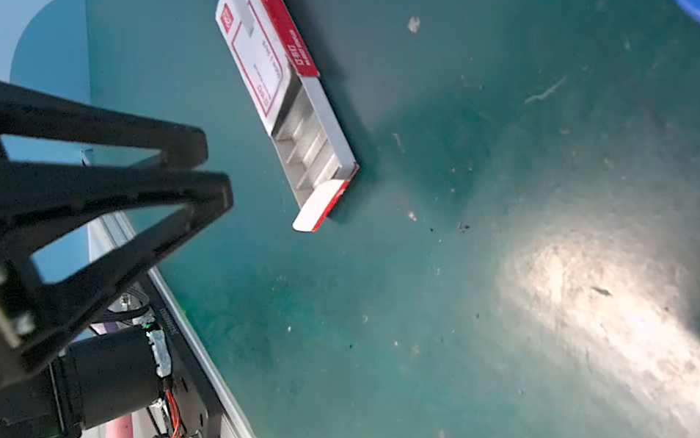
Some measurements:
Question: How far is the spot at (317, 269) from where the picture was taken?
A. 14 cm
B. 25 cm
C. 8 cm
Answer: B

Question: Taking 20 cm as the threshold, is the spot at (332, 375) beyond it from the camera?
A. No
B. Yes
Answer: B

Question: From the camera's point of view, is the spot at (192, 0) or the spot at (191, 226) farther away?
A. the spot at (191, 226)
B. the spot at (192, 0)
Answer: B

Question: how far is it the spot at (191, 226) to the spot at (176, 386)
A. 29 cm
B. 13 cm
Answer: A

